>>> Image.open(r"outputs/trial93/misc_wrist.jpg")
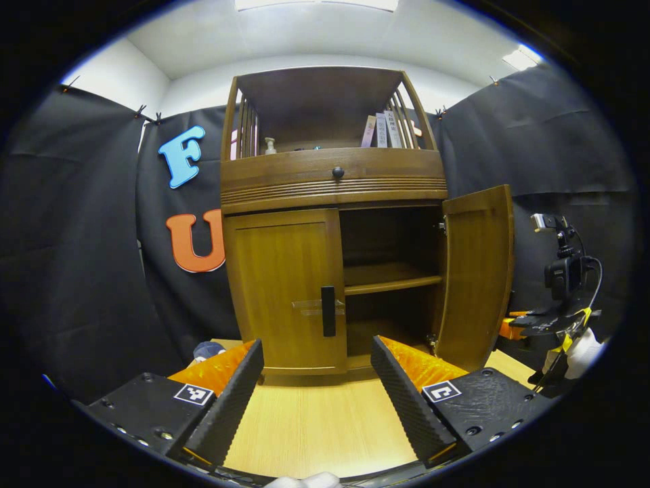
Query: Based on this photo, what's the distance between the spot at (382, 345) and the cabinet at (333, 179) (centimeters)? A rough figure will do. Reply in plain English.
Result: Approximately 42 cm.
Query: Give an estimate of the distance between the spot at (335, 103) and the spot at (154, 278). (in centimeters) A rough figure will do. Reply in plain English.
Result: 117 cm or so.
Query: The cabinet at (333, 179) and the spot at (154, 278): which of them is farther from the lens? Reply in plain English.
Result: The more distant is the spot at (154, 278).
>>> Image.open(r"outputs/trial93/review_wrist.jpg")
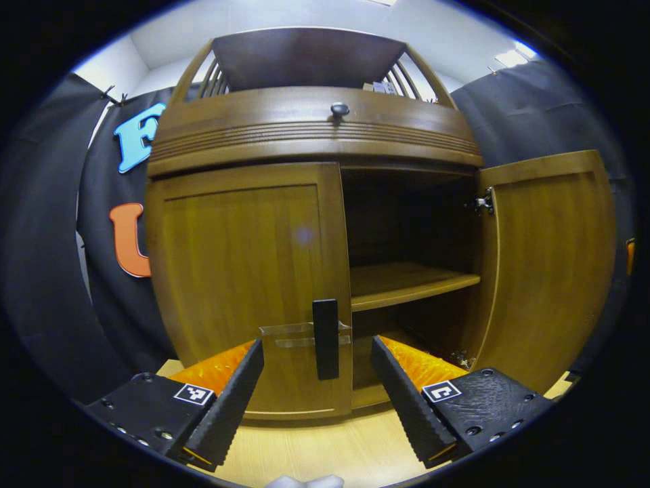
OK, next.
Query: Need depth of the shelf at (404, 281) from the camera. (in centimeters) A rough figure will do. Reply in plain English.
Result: About 37 cm.
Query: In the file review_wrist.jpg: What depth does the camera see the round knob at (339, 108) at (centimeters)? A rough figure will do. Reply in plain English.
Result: Maybe 24 cm.
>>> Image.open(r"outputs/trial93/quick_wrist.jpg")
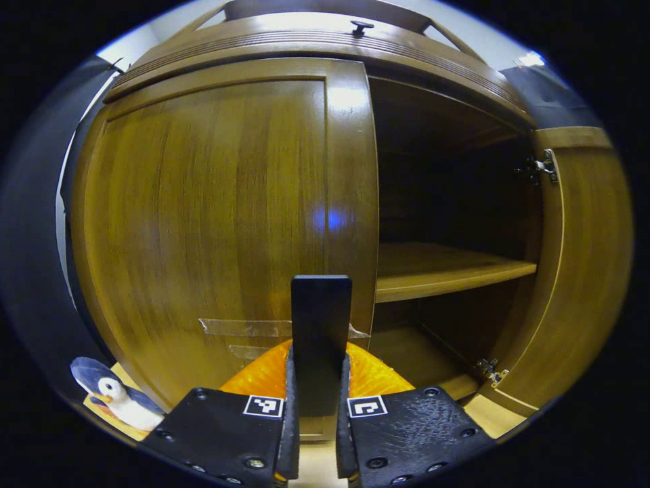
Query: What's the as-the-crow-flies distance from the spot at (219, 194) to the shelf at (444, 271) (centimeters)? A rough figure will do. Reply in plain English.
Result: Somewhere around 21 cm.
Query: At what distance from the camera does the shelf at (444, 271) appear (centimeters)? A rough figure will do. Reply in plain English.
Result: The shelf at (444, 271) sits about 19 cm away.
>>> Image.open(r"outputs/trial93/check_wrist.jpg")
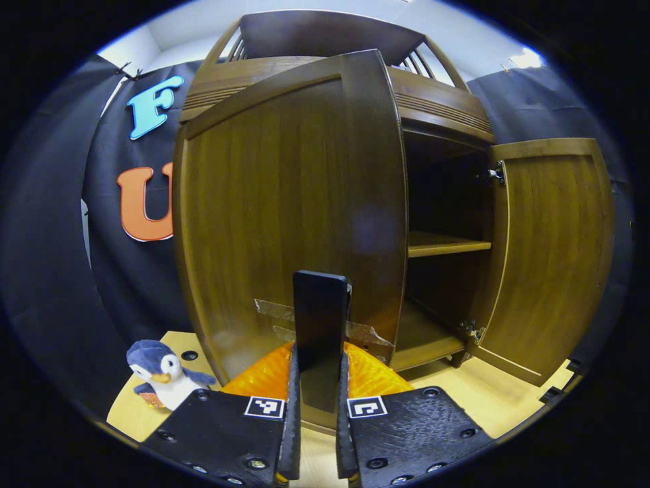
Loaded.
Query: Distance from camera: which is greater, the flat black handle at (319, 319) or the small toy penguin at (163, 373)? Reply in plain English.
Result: The small toy penguin is the more distant one.
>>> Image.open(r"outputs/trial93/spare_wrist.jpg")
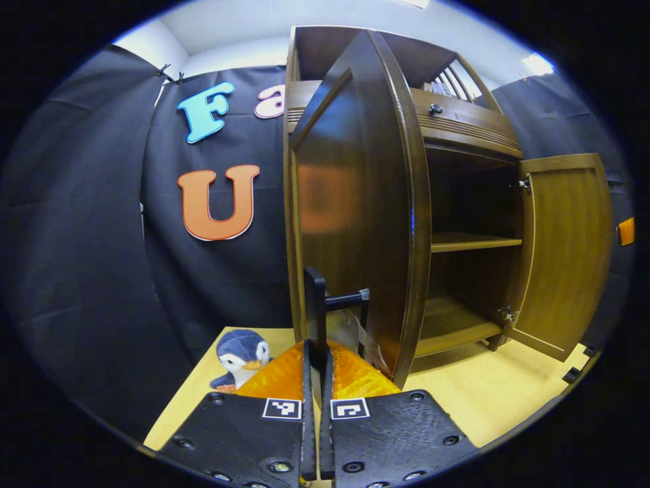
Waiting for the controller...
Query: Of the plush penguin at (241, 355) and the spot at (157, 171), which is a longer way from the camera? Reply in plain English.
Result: The spot at (157, 171) is more distant.
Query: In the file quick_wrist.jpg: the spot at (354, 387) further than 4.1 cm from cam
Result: yes
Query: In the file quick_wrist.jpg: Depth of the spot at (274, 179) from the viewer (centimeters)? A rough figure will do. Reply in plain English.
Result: The spot at (274, 179) sits about 13 cm away.
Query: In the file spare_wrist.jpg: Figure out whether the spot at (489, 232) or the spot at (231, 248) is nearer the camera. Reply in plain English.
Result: The spot at (489, 232) sits closer.
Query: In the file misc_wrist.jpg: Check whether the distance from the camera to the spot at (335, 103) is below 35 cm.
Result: no
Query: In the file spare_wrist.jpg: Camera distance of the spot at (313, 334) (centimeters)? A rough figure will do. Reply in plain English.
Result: I'd say 12 cm.
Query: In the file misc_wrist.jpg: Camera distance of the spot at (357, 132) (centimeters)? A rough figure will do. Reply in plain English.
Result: Looks like 82 cm.
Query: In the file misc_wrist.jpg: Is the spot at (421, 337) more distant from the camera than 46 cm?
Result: yes
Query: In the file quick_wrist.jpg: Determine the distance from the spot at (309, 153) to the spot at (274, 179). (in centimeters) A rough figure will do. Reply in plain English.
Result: My estimate is 3 cm.
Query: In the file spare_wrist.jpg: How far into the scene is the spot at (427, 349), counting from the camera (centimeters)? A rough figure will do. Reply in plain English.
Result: 43 cm.
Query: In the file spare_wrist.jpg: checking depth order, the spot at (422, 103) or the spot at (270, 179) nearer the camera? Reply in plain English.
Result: The spot at (422, 103) is the nearer one.
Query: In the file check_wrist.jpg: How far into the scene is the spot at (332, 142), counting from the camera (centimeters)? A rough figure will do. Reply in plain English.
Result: The depth is 14 cm.
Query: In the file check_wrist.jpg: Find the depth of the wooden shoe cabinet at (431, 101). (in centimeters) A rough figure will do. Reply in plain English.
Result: The depth is 26 cm.
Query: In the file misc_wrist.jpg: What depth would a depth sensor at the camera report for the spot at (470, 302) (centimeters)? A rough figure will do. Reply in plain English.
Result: It's about 40 cm away.
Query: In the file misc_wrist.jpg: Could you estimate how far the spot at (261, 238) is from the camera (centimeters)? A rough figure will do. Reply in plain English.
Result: It's 47 cm away.
